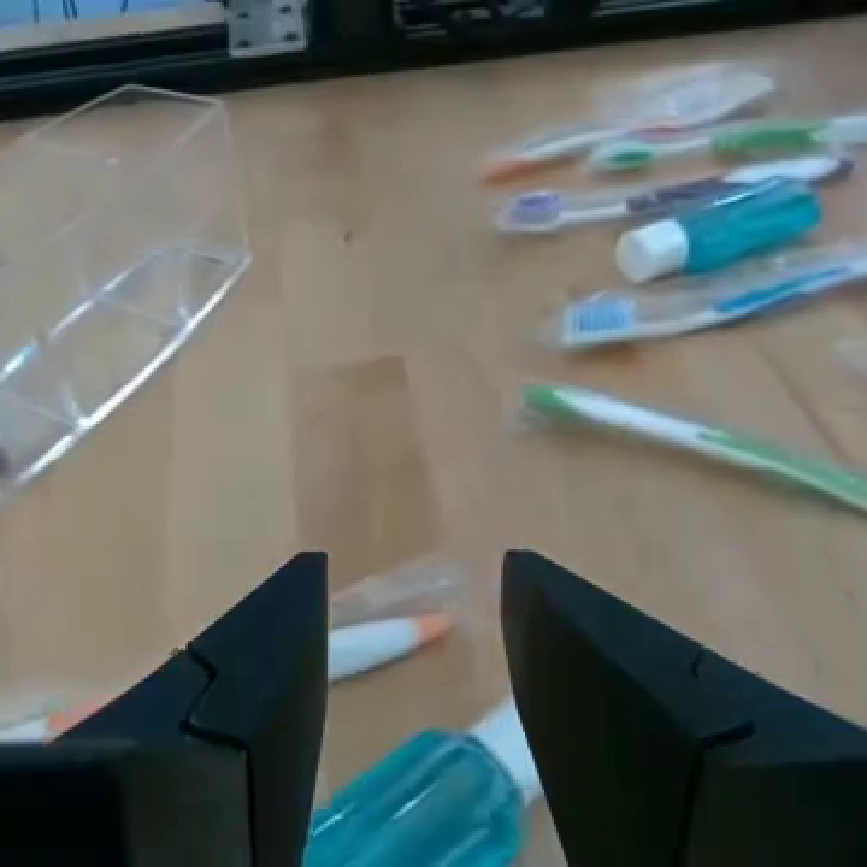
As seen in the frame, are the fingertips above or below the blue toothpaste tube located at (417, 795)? In the frame, the fingertips are above the blue toothpaste tube located at (417, 795).
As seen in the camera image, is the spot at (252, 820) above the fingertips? No.
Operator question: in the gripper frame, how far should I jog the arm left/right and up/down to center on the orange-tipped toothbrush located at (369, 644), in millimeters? The in-plane displacement from the gripper axis to the orange-tipped toothbrush located at (369, 644) amounts to 1 millimeter to the left and 79 millimeters down.
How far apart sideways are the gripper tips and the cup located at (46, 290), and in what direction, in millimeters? With respect to the gripper tips, the lateral displacement of the cup located at (46, 290) is 152 millimeters to the left.
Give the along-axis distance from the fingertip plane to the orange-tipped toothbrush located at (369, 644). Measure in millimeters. The axial distance from the jaws to the orange-tipped toothbrush located at (369, 644) is 98 millimeters.
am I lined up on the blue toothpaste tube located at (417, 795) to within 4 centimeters no
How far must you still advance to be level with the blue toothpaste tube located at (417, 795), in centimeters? In the pointing direction, the distance still to close between the jaws and the blue toothpaste tube located at (417, 795) is 4.9 centimeters.
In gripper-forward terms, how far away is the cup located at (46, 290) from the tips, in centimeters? The forward offset of the cup located at (46, 290) from the gripper's fingertips along the gripper's axis is 28.0 centimeters.
